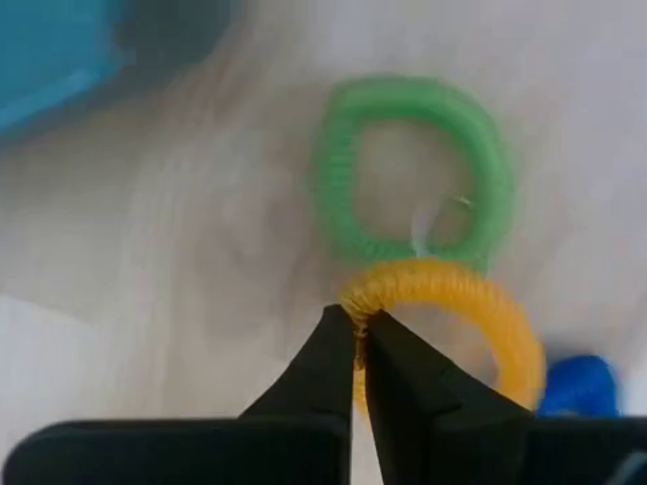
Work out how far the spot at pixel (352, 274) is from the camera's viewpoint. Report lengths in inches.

4.8 in.

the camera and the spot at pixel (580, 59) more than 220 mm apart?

no

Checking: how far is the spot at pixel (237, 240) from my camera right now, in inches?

I'd estimate 4.8 in.

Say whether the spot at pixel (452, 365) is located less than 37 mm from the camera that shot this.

no

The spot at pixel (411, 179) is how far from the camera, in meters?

Around 0.116 m.

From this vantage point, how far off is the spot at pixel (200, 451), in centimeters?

The camera is 3.5 cm from the spot at pixel (200, 451).

